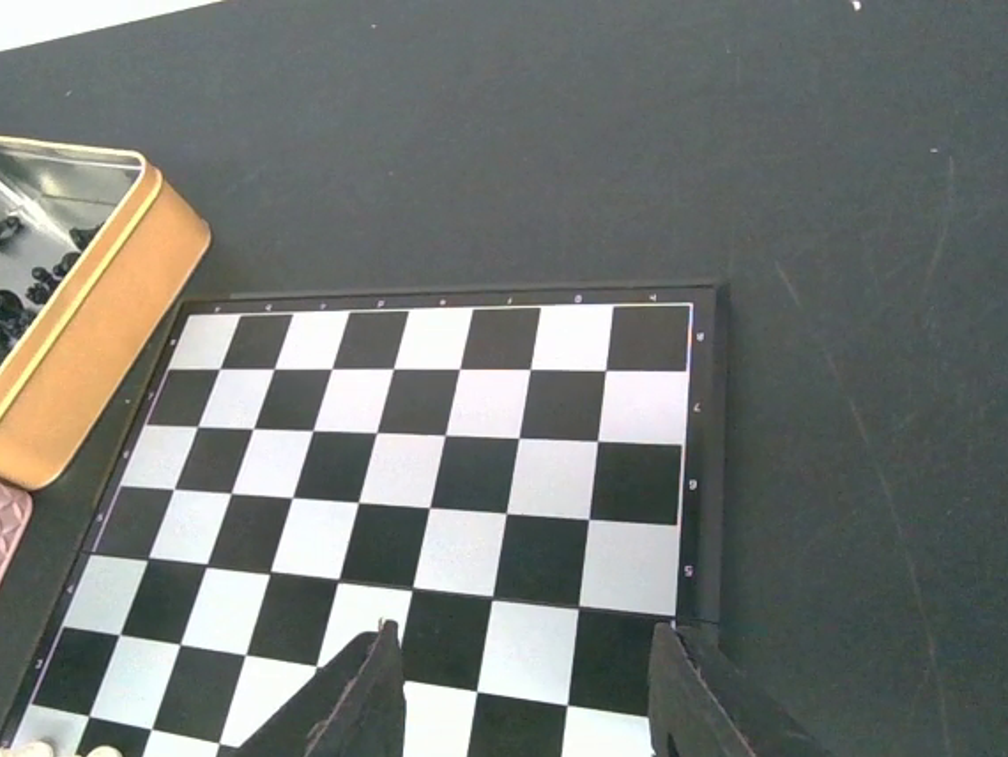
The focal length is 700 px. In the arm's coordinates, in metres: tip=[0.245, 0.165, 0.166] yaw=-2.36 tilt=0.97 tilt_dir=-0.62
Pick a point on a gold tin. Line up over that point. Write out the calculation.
Gold tin: at (27, 423)
Spot straight below the gripper: (631, 742)
Gap right in the image ~ -0.277 m
Gap up in the image ~ 0.141 m
Image right, in the arm's axes = (cos(yaw), sin(yaw)) = (cos(-2.36), sin(-2.36)) = (-0.710, -0.704)
Image up, in the arm's axes = (-sin(yaw), cos(yaw)) = (0.704, -0.710)
Move = gap right * image right + gap up * image up = -0.277 * (-0.710, -0.704) + 0.141 * (0.704, -0.710) = (0.296, 0.095) m
New position = tip + move = (0.245, 0.165) + (0.296, 0.095) = (0.541, 0.260) m
Distance to move = sqrt(0.296**2 + 0.095**2) = 0.311 m
Lined up before the move (within 0.02 m)? 0.311 >= 0.02, so no
